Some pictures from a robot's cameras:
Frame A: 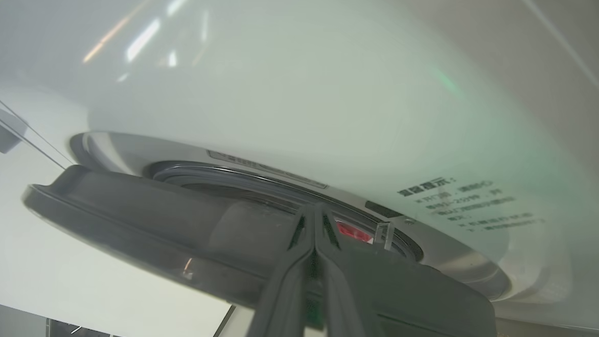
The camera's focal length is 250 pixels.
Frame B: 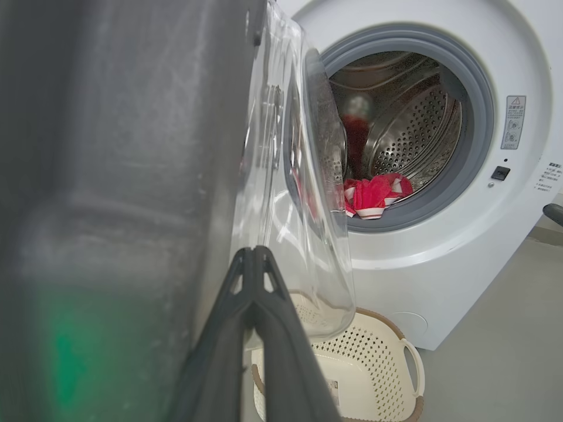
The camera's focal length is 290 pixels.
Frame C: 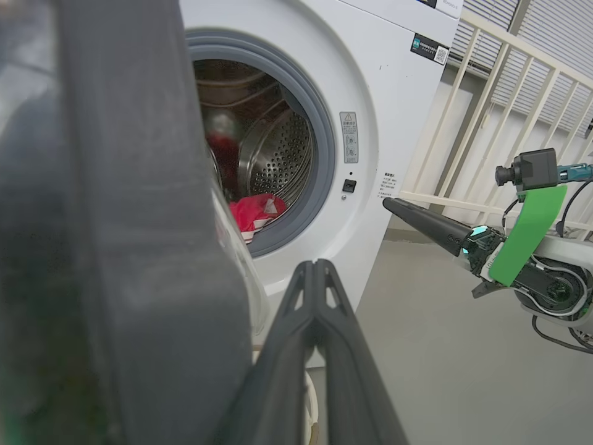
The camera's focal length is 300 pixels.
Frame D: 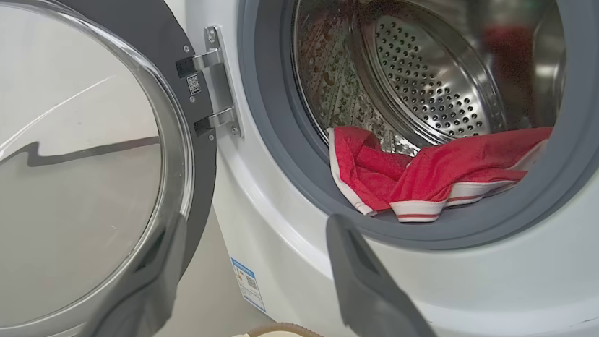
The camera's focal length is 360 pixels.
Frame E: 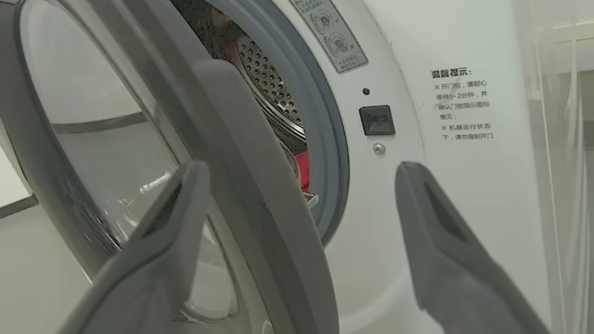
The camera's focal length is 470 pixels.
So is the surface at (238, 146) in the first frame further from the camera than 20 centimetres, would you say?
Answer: No
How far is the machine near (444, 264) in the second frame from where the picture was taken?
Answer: Approximately 54.4 centimetres
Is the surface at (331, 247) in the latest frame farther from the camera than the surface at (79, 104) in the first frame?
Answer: Yes
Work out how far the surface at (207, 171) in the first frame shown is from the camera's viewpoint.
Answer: Approximately 18.2 centimetres
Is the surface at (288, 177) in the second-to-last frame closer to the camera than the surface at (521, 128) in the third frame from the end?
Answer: Yes
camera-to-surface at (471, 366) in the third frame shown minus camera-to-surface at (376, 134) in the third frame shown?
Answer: Approximately 34.0 centimetres
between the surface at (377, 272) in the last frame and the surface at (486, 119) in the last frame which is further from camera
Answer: The surface at (377, 272) in the last frame
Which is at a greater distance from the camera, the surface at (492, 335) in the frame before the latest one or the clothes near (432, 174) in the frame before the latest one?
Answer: The clothes near (432, 174) in the frame before the latest one
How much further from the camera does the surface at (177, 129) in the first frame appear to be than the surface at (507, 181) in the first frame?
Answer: Approximately 3.6 centimetres
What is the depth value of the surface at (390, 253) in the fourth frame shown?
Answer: Approximately 36.7 centimetres
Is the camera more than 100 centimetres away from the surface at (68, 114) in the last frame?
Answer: No
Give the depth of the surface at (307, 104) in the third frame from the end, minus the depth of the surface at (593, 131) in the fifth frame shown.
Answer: -43.0 centimetres
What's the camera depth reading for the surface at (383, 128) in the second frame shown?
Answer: Approximately 71.6 centimetres
